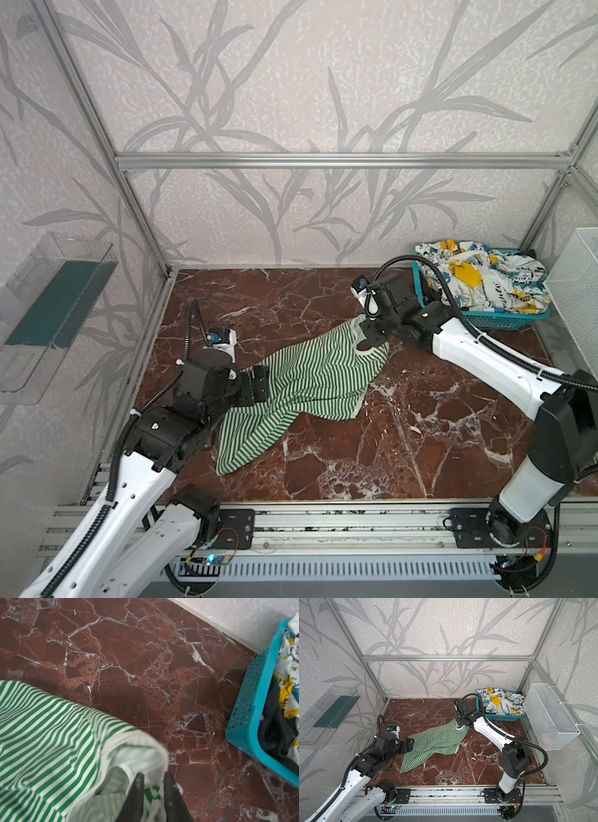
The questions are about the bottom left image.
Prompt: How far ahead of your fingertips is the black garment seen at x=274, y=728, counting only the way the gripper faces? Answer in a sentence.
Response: The approach depth from the fingertips to the black garment seen at x=274, y=728 is about 9.8 cm.

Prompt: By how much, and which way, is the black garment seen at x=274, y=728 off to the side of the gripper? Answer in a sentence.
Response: The left/right displacement of the black garment seen at x=274, y=728 relative to the tool tip is 17.9 cm to the right.

